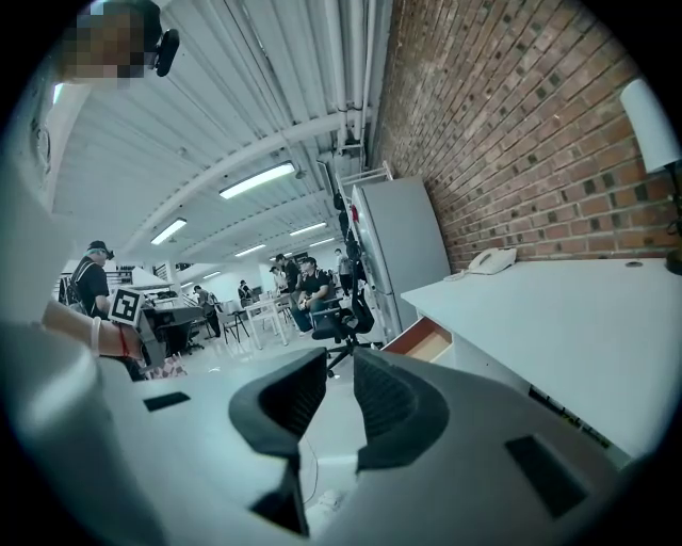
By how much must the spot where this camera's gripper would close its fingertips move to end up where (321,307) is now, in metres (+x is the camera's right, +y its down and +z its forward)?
(-0.262, 0.511, 2.247)

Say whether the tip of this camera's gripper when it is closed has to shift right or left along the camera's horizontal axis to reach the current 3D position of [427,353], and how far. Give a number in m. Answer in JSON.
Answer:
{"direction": "right", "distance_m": 0.401}

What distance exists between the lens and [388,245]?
1.101 meters

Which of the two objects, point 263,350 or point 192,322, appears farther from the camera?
point 192,322

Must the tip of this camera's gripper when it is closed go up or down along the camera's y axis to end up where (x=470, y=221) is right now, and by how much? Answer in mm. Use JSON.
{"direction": "up", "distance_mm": 355}

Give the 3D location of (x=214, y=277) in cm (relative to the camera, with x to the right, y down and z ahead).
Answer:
(-369.3, 23.4, 407.6)

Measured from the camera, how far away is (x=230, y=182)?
2215 mm

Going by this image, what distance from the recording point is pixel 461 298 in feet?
1.498

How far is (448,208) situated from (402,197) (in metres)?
0.346

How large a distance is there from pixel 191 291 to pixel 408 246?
6.192 m

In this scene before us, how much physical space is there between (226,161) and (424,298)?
8.839 feet

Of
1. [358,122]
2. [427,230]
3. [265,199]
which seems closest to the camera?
[427,230]

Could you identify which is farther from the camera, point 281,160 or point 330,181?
point 330,181

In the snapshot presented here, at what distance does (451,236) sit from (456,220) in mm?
146

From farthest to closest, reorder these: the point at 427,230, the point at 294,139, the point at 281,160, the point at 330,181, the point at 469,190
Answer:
1. the point at 330,181
2. the point at 281,160
3. the point at 294,139
4. the point at 427,230
5. the point at 469,190

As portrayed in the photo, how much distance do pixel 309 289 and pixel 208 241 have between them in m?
3.411

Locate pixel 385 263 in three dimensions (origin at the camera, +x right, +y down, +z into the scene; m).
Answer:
(0.322, -0.042, 1.103)

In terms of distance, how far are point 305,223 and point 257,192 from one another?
1.428 metres

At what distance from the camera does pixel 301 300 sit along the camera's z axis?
2646 millimetres

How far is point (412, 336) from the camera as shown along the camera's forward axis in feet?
2.333

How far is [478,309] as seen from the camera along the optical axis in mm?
342

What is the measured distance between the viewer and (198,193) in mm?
2053

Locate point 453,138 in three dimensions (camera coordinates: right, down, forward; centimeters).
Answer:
(67.0, -77.4, 66.5)

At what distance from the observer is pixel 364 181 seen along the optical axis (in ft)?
5.570

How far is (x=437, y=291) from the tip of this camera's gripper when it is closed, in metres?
0.661

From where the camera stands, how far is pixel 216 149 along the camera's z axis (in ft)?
4.941

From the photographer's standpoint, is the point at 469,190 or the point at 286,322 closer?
the point at 469,190
